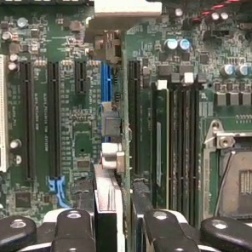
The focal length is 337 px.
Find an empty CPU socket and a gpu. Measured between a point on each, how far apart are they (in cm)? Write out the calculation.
Empty CPU socket: pixel (246, 181), depth ≈ 27.2 cm
Gpu: pixel (109, 178), depth ≈ 15.0 cm
Offset across the image ≈ 12.4 cm
Depth offset = 27.2 − 15.0 = 12.2 cm
Distance = √(offset across the image² + depth offset²) = √(12.4² + 12.2²) = 17.4 cm
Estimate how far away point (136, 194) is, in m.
0.136
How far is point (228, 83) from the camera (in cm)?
26.8
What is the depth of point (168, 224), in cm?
10.5
